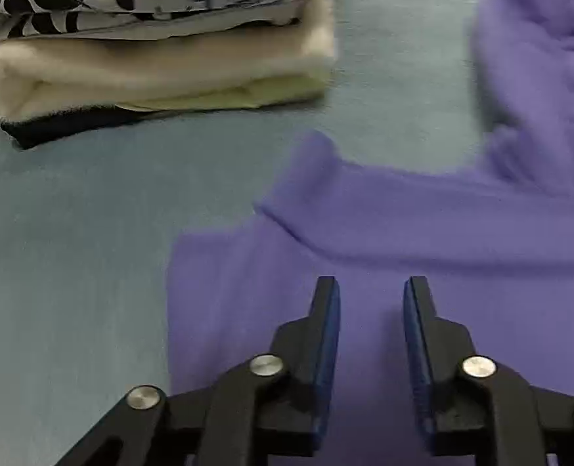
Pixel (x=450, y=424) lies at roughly 7 centimeters from the camera.
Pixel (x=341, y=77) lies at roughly 27 centimeters from the camera.
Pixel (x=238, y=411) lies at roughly 7 centimeters from the camera.
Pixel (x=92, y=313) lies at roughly 19 centimeters from the camera.
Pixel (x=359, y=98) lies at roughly 26 centimeters from the camera.
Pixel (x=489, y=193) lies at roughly 18 centimeters from the camera.
